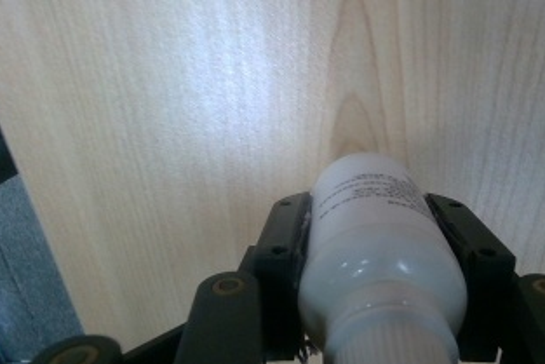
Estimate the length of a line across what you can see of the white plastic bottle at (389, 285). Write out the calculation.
Real span ≈ 3.1 cm
Edge pixels: (300, 285), (464, 285)
Span in the image = 464 - 300 = 164 px
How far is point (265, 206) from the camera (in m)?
0.142
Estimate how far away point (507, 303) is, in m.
0.074
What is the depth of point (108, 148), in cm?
13.5
